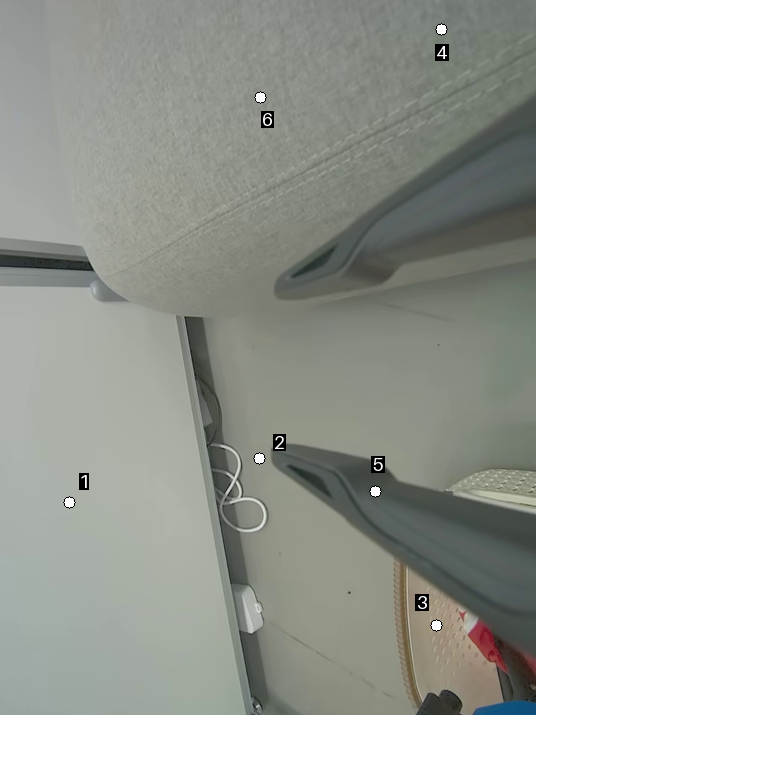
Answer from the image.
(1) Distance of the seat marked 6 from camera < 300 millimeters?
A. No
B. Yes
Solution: B. Yes
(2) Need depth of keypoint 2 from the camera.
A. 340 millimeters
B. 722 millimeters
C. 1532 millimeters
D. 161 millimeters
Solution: B. 722 millimeters
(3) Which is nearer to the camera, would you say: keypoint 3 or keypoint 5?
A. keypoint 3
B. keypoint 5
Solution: B. keypoint 5
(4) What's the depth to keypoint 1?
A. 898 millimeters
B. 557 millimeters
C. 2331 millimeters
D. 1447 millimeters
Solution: B. 557 millimeters
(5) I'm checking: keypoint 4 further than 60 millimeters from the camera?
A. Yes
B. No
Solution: A. Yes
